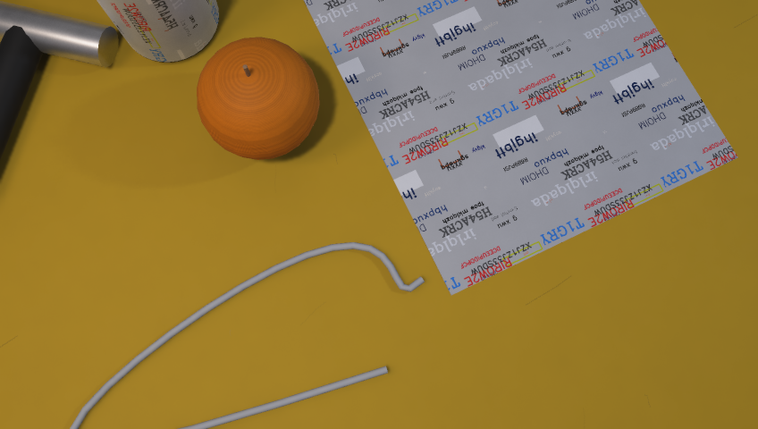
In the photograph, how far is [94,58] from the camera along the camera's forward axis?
17.30 inches

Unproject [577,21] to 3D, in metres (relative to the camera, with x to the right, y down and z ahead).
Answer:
(0.137, -0.132, 0.467)

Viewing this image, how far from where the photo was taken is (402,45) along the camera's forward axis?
1.517 ft

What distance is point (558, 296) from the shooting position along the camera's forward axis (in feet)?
1.38

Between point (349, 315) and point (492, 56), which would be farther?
point (492, 56)

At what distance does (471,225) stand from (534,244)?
0.136 ft

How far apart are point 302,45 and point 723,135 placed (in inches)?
11.28

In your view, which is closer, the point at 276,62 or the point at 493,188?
the point at 276,62

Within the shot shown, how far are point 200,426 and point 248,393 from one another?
3.3 cm

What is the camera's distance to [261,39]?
15.75 inches

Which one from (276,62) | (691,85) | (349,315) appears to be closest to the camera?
(276,62)

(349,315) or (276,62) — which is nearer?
(276,62)

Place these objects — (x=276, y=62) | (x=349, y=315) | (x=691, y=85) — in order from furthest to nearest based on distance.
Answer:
(x=691, y=85) → (x=349, y=315) → (x=276, y=62)

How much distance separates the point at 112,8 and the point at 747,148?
0.41 m

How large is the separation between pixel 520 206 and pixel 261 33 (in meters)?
0.21

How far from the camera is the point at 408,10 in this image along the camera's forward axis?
469mm

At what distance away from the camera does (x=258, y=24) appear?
466 mm

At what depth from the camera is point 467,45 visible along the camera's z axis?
0.46 m

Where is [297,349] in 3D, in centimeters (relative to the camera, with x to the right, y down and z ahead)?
(-5.0, 8.3, 41.4)

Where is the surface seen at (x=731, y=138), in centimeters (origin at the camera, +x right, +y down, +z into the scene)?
(23.2, -5.0, 44.7)

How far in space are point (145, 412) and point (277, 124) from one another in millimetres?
189

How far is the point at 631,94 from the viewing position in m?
0.45

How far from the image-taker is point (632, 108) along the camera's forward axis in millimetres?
451
